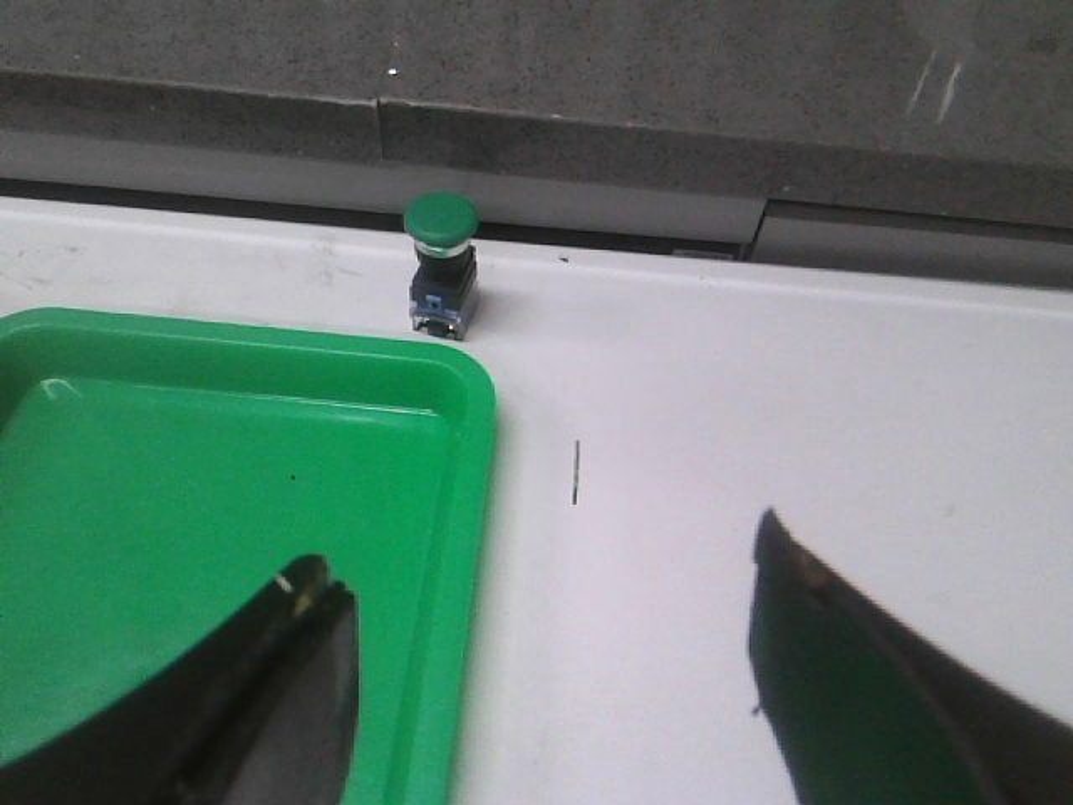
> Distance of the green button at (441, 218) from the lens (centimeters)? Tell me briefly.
Relative to the camera, the green button at (441, 218) sits at a depth of 41.9 centimeters.
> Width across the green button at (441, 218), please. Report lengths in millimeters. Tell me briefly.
To grasp the green button at (441, 218), the gripper must open about 37 millimeters.
